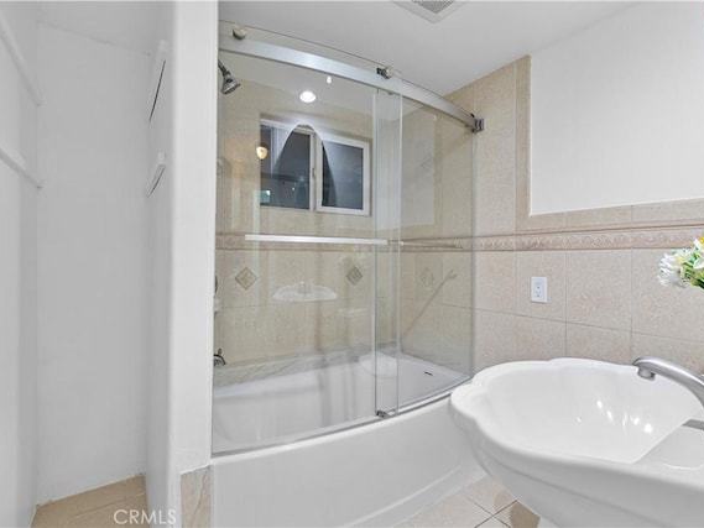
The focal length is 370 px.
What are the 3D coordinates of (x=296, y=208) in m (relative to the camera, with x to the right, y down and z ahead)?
(-0.25, -0.25, 1.65)

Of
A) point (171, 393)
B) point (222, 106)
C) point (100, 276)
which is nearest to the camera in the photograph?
point (171, 393)

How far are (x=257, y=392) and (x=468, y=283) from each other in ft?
4.10

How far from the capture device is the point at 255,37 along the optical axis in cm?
138

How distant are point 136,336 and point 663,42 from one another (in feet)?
8.36

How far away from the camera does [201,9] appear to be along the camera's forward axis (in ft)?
3.45

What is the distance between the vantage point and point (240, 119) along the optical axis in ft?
4.83

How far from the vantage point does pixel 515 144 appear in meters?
1.84

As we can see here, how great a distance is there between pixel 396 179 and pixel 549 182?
0.71m

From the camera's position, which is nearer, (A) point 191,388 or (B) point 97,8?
(A) point 191,388

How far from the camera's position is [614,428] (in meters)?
1.04

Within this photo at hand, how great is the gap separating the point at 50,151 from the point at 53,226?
333 millimetres

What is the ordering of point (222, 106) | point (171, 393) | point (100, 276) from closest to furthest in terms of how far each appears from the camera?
point (171, 393) → point (222, 106) → point (100, 276)

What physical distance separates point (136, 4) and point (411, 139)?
4.23ft

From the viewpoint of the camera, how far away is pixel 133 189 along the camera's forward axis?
179 cm

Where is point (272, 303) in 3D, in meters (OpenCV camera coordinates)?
(-0.35, 0.18, 1.62)

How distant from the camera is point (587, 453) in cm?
97

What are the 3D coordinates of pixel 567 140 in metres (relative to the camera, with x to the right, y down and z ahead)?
(0.97, -0.56, 1.64)

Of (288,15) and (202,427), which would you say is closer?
(202,427)

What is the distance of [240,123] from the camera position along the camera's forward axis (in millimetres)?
1475

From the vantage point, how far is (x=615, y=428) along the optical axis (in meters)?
1.04

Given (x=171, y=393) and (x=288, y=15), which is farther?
(x=288, y=15)

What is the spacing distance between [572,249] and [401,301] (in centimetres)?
81
